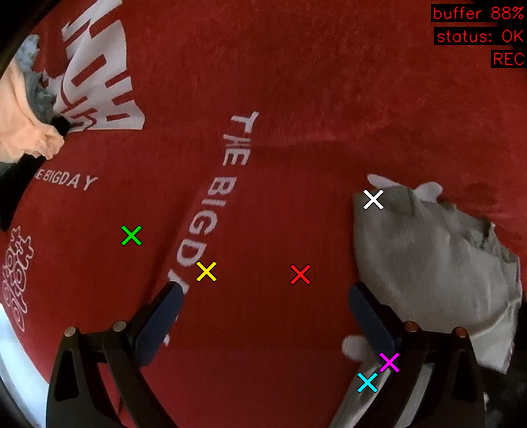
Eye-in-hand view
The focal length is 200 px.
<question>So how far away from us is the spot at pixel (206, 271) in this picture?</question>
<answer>17.5 centimeters</answer>
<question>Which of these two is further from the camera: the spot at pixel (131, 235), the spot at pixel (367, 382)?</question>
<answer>the spot at pixel (131, 235)</answer>
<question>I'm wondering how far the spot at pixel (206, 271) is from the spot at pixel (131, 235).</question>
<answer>9.7 centimeters</answer>
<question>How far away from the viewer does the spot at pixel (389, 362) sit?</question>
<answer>5.6 centimeters</answer>
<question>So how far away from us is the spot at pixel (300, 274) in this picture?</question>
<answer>17.0 centimeters</answer>
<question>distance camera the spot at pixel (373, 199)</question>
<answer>19.3 centimeters</answer>
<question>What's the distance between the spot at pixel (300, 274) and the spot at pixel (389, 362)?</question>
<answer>11.6 centimeters</answer>
